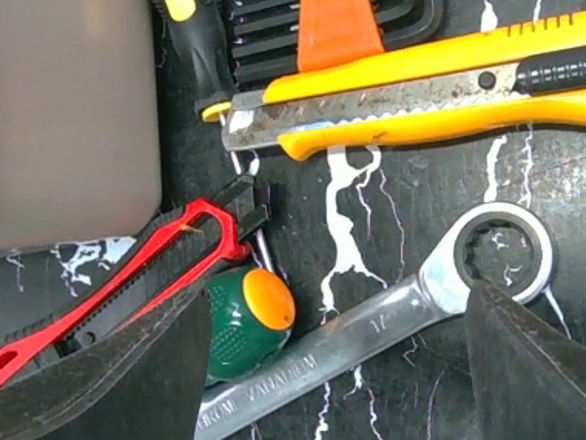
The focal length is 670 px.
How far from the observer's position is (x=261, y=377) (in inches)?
9.15

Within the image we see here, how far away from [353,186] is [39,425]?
16.5 centimetres

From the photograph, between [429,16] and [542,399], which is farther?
[429,16]

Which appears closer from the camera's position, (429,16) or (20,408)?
(20,408)

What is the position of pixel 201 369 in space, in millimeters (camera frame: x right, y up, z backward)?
(-19, -31, -143)

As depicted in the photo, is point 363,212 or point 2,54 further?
point 363,212

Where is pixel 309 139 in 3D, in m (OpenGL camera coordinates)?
(0.006, 0.026, -0.221)

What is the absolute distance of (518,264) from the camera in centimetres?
20.2

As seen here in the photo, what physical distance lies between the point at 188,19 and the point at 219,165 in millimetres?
54

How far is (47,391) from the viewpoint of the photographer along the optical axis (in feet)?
0.291

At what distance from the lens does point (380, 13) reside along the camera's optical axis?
218mm

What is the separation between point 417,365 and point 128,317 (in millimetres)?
107

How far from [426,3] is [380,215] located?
7.0 cm

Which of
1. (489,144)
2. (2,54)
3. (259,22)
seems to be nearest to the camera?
(2,54)

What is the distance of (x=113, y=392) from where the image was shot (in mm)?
90

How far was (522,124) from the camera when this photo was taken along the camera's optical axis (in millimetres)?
203

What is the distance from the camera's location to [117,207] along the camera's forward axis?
9.07 inches

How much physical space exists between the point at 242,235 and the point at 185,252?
0.023 meters

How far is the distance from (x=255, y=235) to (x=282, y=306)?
3.4cm

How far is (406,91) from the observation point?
207 mm

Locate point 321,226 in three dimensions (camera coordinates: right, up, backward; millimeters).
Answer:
(10, -2, -233)

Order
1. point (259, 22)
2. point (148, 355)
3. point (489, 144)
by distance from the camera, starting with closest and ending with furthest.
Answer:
point (148, 355)
point (489, 144)
point (259, 22)

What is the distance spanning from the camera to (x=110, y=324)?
25.6 centimetres
